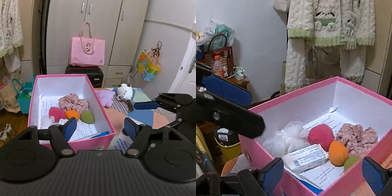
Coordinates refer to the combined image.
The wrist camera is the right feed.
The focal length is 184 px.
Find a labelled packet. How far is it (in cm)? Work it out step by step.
Position in the image: (306, 156)
Endpoints: (302, 149), (309, 169)
Size in the image = √((309 - 302)² + (169 - 149)²) = 21 px
Physical size ≈ 4.3 cm
Depth = focal length × physical size / size in the image = 184 × 4.3 / 21 = 37.7 cm
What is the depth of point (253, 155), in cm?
28.7
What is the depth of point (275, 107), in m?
0.356
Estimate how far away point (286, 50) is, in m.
1.513
